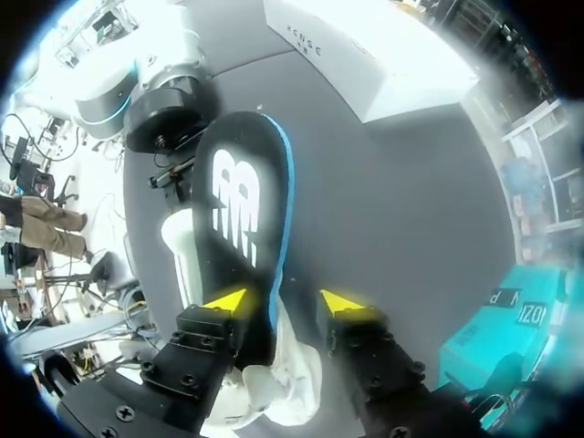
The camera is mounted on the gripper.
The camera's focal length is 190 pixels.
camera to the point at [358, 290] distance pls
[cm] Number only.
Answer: 20.8
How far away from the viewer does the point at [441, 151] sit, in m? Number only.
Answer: 0.218
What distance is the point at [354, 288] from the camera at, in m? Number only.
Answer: 0.208
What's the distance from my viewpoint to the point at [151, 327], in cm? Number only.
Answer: 73.9
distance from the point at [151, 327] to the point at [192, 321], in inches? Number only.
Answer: 43.2
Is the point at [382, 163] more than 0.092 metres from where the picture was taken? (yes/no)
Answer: Yes
